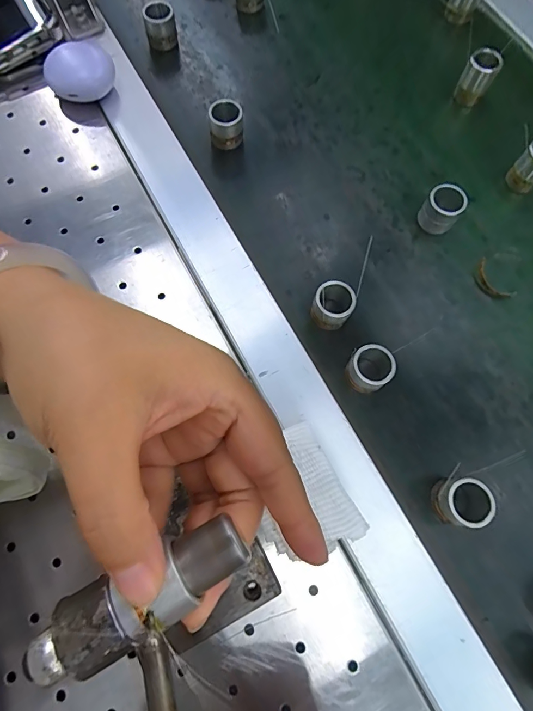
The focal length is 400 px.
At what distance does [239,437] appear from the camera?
14.9 centimetres

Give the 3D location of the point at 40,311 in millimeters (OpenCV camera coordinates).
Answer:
(-82, -16, 140)

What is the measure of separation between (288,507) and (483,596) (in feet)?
0.490

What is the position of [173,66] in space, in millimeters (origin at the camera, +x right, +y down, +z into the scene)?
(-80, -246, 336)

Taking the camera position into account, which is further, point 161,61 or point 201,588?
point 161,61

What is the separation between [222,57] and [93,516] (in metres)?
0.374

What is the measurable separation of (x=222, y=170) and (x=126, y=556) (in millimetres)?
283

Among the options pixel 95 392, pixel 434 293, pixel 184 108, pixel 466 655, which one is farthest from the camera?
pixel 184 108

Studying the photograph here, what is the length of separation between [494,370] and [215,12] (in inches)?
15.03

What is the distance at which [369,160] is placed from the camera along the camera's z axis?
12.37 inches

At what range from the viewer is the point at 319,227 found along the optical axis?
0.965 ft

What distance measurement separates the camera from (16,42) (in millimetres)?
305

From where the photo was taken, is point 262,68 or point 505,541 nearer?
point 505,541

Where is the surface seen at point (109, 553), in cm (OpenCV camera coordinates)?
(-4.7, 5.9, 11.5)

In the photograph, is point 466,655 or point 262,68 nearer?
point 466,655

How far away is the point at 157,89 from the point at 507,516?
410mm

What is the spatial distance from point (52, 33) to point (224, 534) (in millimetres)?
403

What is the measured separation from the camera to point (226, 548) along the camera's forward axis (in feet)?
0.444

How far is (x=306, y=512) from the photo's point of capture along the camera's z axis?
157mm

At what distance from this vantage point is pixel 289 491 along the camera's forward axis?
0.155 metres

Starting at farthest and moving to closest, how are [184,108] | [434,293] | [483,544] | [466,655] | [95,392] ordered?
1. [184,108]
2. [434,293]
3. [483,544]
4. [466,655]
5. [95,392]

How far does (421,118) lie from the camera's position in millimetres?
331

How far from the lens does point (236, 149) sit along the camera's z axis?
1.023 feet
